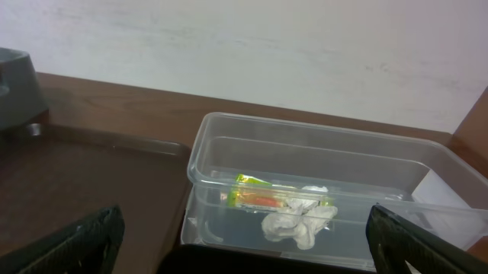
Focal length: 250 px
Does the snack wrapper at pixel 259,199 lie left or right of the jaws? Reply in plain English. To line up with the snack wrapper at pixel 259,199, the gripper must shift right.
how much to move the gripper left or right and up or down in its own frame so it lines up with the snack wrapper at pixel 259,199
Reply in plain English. The sideways and vertical offset from the gripper's axis to the snack wrapper at pixel 259,199 is 16 millimetres to the right and 83 millimetres down.
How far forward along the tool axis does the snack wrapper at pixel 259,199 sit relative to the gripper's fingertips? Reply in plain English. Projected onto the approach axis, the distance from the fingertips to the snack wrapper at pixel 259,199 comes to 119 millimetres.
